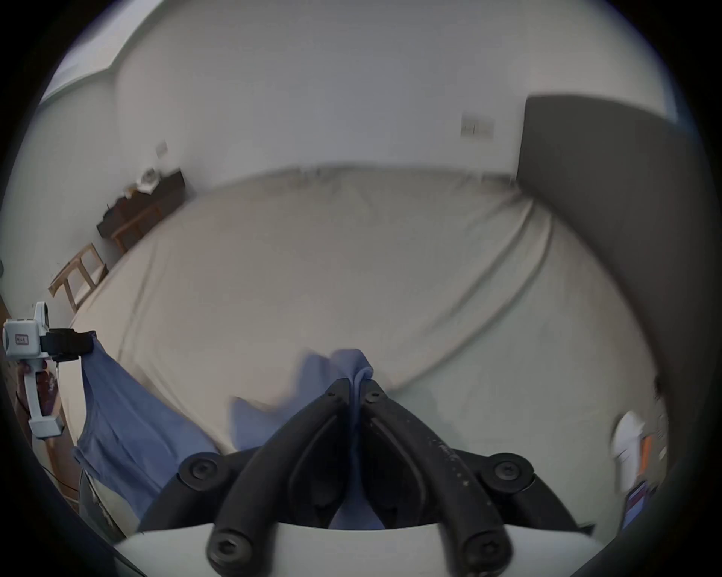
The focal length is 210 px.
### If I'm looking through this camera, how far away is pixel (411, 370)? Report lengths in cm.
23.9cm

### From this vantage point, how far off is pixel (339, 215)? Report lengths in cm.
54.3cm

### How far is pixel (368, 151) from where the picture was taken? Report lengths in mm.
965mm

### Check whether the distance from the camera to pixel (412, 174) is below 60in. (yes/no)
yes

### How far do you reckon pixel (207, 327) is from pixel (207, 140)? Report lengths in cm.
146.3cm

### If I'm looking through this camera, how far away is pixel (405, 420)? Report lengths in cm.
6.9cm

